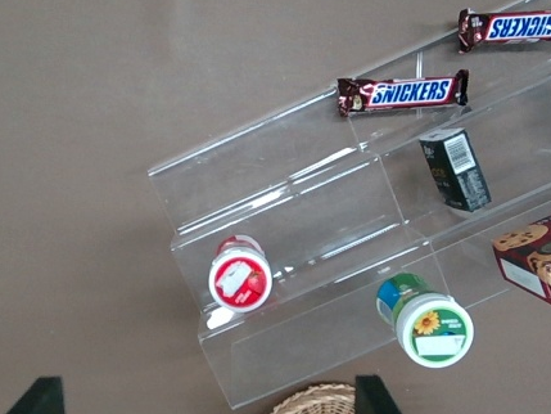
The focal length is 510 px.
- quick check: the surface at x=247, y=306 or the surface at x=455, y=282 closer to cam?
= surface at x=247, y=306
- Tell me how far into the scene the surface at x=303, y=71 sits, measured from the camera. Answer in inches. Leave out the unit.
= 22.5
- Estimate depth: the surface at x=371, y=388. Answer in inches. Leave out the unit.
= 5.2
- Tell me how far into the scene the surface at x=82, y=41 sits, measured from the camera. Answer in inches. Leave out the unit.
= 21.7
